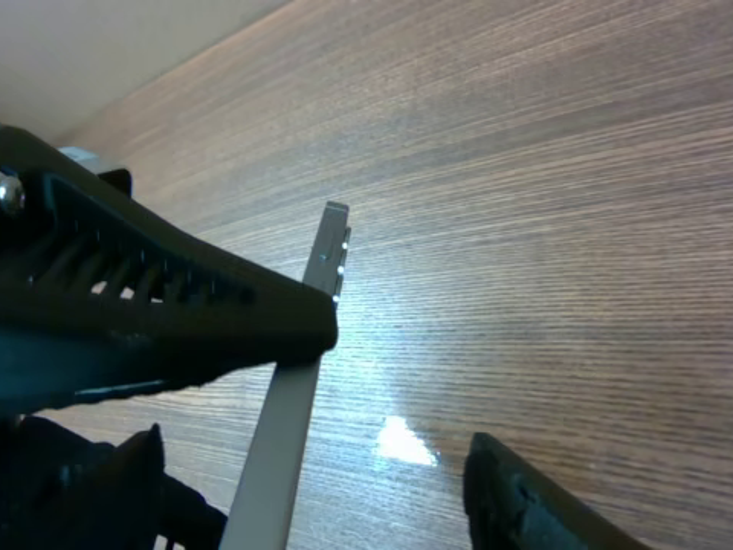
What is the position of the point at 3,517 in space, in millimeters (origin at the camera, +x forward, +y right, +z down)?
(108, -86, 58)

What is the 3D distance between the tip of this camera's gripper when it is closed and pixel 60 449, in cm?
8.1

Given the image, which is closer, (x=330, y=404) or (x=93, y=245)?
(x=93, y=245)

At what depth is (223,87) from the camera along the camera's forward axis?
18.59 inches

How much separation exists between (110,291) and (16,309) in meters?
0.019

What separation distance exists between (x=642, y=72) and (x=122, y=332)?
257mm

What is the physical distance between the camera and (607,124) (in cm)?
23.8

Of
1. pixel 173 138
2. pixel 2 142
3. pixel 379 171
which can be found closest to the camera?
pixel 2 142

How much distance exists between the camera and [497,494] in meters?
0.081

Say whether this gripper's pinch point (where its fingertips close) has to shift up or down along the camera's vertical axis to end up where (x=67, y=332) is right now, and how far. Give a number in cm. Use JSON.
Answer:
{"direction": "up", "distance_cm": 2.7}

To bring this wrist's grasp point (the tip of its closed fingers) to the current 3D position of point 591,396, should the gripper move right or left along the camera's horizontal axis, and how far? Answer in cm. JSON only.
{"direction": "right", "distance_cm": 9.5}

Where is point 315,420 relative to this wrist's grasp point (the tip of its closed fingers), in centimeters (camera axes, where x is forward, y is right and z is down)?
(16.4, -1.7, 4.2)

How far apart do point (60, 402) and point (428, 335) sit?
194 mm

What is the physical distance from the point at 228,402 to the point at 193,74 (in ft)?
1.285

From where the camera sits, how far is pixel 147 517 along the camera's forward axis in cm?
8.3

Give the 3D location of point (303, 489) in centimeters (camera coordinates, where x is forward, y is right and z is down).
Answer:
(24.6, -3.2, 10.8)

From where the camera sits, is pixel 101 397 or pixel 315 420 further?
pixel 315 420

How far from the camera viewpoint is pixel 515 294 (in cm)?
22.9

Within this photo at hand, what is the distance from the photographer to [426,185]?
11.09 inches

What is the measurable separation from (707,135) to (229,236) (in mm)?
287

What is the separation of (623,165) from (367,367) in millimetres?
148

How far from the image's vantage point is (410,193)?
0.286 m

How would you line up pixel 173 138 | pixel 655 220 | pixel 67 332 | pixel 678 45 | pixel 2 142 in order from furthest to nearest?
pixel 173 138 > pixel 678 45 > pixel 655 220 > pixel 2 142 > pixel 67 332

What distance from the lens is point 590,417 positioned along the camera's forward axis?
0.635 feet

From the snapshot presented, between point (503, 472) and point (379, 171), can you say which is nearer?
point (503, 472)

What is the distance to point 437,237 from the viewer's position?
264mm

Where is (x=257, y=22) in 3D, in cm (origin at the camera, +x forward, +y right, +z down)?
(48.7, -11.0, -25.4)
